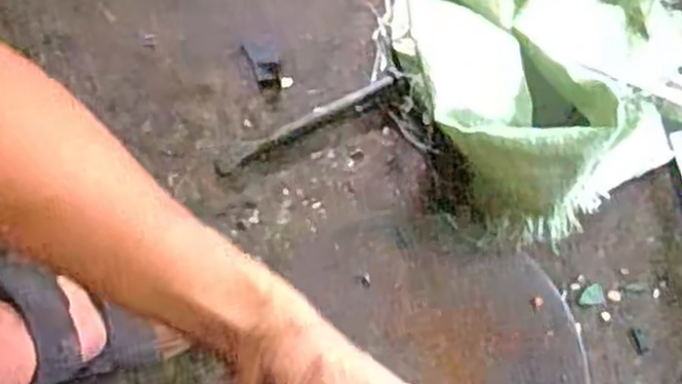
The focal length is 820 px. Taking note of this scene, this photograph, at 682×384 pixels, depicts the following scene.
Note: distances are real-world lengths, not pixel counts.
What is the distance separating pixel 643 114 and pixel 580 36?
0.081 meters

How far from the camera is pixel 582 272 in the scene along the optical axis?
0.650 meters

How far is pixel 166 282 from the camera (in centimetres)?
38.9

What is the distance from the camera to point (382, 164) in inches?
26.95

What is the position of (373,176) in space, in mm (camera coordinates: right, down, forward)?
(29, -14, 682)

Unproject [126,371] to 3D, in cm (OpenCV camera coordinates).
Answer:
(-16.1, 13.5, 64.2)

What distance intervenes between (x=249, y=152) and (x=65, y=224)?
310mm

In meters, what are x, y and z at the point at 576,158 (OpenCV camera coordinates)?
(0.167, -0.024, 0.564)

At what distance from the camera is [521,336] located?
613mm

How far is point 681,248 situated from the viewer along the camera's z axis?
2.129 feet

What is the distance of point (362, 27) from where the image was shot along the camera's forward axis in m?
0.721

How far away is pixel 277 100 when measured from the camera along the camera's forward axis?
27.79 inches

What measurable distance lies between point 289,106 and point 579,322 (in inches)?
11.84

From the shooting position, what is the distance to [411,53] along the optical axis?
0.694m

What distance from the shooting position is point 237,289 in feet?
1.288

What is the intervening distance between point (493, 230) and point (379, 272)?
9.4 centimetres
